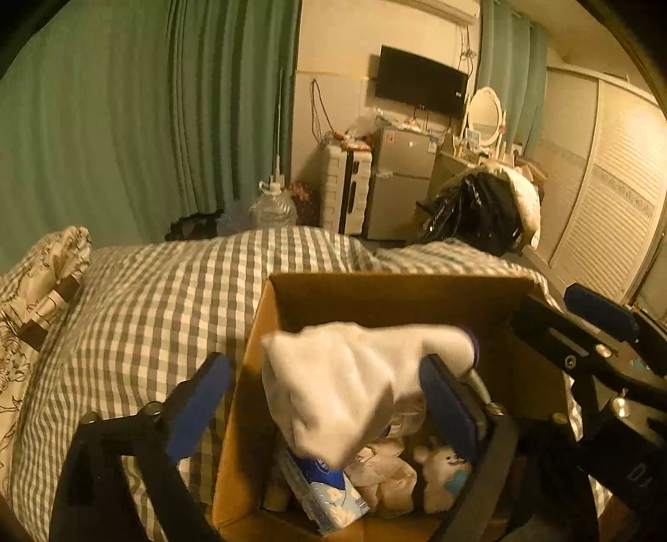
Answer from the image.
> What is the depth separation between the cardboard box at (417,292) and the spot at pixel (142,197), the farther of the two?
Estimated 40.4 in.
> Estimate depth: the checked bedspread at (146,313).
8.2 in or so.
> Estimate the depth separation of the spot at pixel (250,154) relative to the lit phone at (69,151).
I don't see a lit phone.
